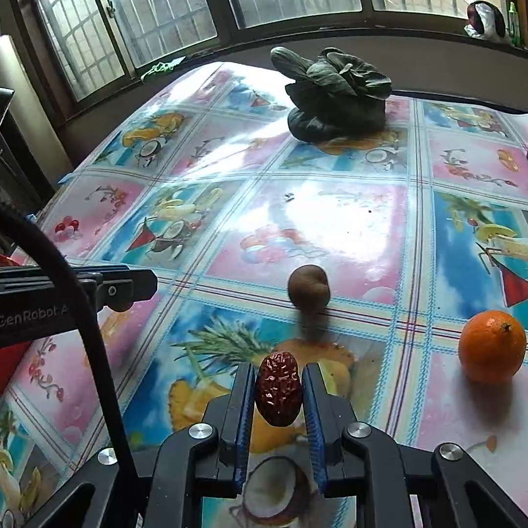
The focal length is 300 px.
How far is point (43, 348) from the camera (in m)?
0.206
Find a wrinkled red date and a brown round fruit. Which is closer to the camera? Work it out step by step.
Wrinkled red date: pixel (279, 388), depth: about 11.4 cm
Brown round fruit: pixel (309, 288), depth: about 15.6 cm
Depths: 11.4 < 15.6
Closer to the camera: wrinkled red date
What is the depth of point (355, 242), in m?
0.194
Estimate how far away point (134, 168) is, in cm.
34.6
